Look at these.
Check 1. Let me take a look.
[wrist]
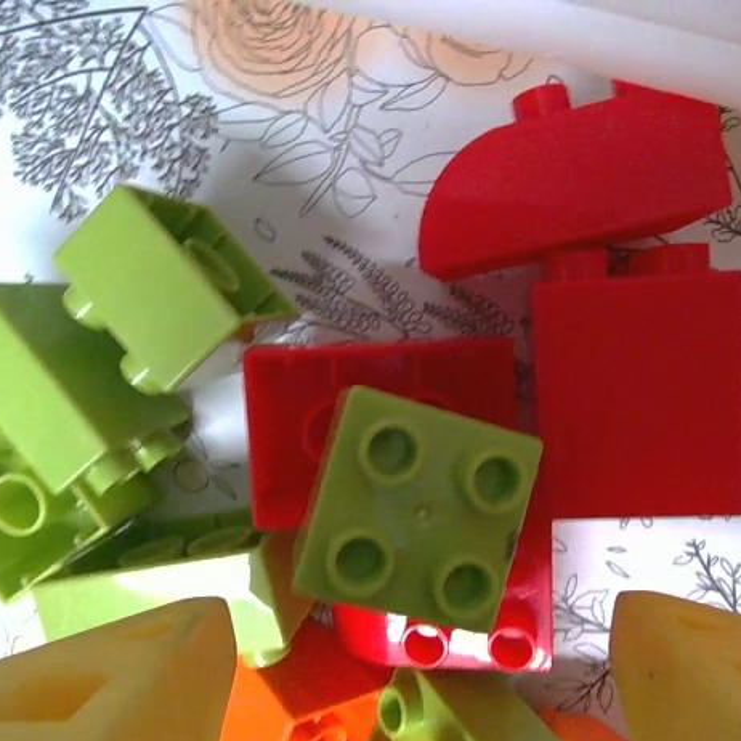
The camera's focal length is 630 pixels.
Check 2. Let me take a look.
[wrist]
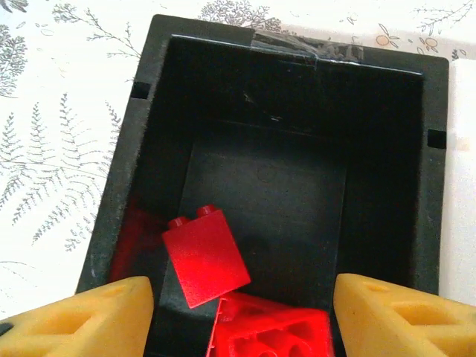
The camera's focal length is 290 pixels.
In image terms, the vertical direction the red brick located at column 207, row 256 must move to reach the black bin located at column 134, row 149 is up.
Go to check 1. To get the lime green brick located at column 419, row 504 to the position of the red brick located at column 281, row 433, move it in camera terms 2.5 cm to the left, 0.9 cm up and 2.0 cm forward.
